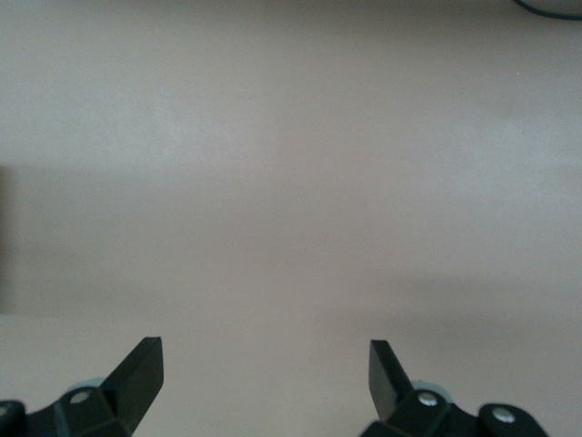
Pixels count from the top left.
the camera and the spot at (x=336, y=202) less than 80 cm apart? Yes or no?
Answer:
yes
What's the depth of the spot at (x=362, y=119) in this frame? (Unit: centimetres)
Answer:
It's 55.5 cm away.
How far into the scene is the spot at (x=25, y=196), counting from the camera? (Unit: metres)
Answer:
I'd say 0.581 m.
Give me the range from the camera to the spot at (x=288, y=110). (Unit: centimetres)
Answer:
Maybe 55.6 cm.
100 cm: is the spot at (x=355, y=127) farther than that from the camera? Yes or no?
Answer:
no
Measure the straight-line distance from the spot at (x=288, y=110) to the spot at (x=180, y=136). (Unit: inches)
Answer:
I get 7.0 in.
